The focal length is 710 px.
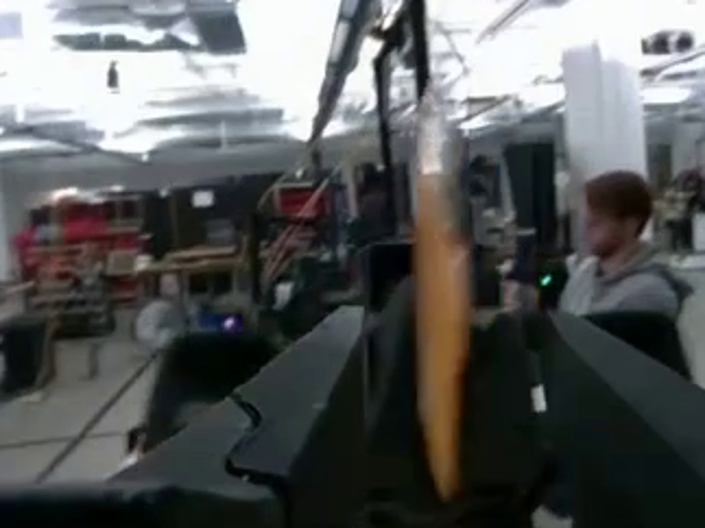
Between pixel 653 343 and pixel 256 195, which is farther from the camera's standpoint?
pixel 256 195

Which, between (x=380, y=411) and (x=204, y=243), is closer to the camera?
(x=380, y=411)

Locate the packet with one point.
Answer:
[441, 286]

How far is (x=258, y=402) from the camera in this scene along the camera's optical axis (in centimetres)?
7.5

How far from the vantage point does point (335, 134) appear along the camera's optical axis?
5341 mm

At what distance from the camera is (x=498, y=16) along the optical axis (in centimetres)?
443.5

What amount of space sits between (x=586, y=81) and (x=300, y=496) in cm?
447.2

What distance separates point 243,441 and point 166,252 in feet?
18.566

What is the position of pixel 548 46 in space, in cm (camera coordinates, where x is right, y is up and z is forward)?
(133.9, 147.9, 465.4)

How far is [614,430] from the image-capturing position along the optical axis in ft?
0.256

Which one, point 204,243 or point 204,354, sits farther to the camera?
point 204,243

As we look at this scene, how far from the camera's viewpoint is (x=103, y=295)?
565.4 centimetres

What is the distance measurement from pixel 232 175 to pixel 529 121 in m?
2.305

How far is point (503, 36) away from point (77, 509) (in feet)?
16.437

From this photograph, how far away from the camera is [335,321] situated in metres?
0.100

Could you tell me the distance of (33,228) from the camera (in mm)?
5572

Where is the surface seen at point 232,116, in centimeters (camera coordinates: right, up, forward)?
(-91.9, 114.4, 549.9)

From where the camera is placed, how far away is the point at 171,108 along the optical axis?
17.491 feet
